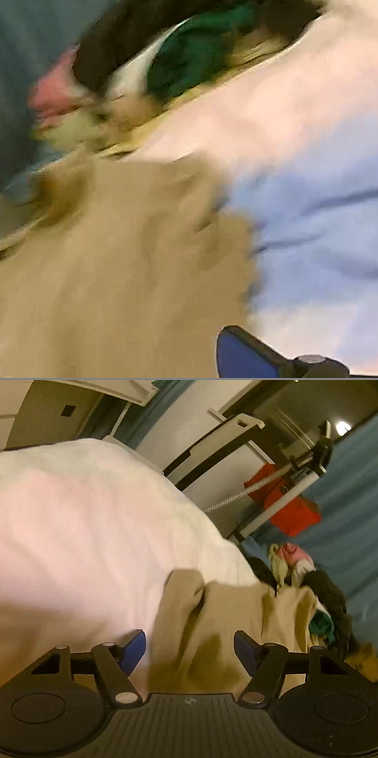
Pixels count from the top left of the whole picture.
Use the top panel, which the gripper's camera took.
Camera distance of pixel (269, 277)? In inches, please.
~12.0 in.

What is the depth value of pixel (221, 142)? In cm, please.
~45.1 cm.

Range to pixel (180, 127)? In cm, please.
~50.6 cm.

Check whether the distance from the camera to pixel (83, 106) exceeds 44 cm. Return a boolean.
True

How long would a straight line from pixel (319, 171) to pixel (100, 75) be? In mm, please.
~815 mm.

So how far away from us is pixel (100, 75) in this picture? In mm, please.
~1087 mm.

